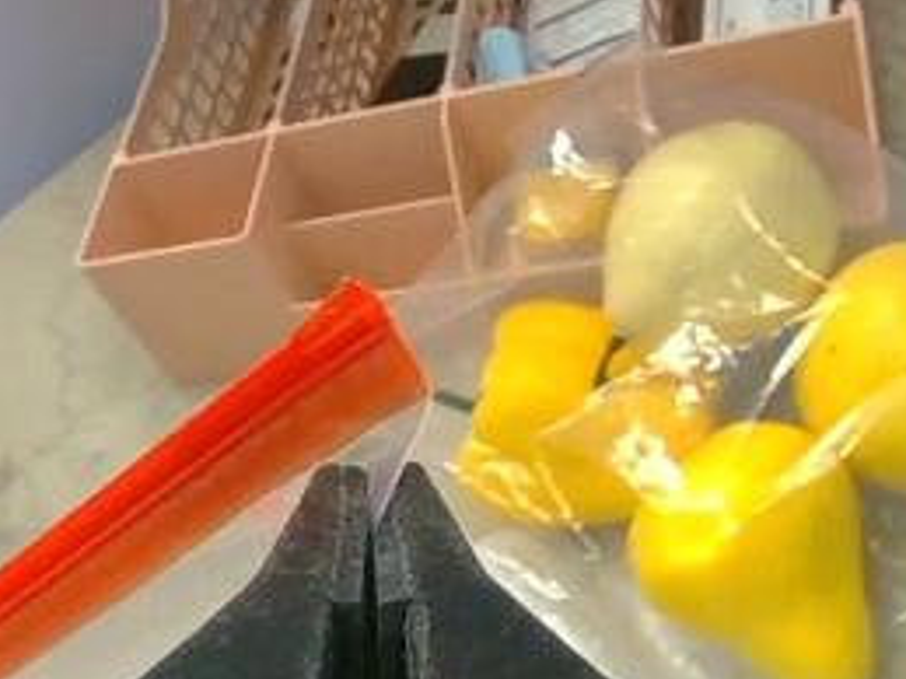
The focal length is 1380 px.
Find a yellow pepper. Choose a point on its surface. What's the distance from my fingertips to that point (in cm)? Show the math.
Where the fingertips would meet: pixel (372, 486), depth ≈ 15.0 cm
Yellow pepper: pixel (564, 446), depth ≈ 46.7 cm
Forward = object depth - fingertip depth = 46.7 - 15.0 = 31.7 cm
Right of the fingertips ≈ 6.3 cm
Down from the fingertips ≈ 2.0 cm
Total distance = √(forward² + right² + down²) = √(31.7² + 6.3² + 2.0²) = 32.4 cm
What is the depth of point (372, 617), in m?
0.104
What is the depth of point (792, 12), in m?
0.588
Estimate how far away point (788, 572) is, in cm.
41.9
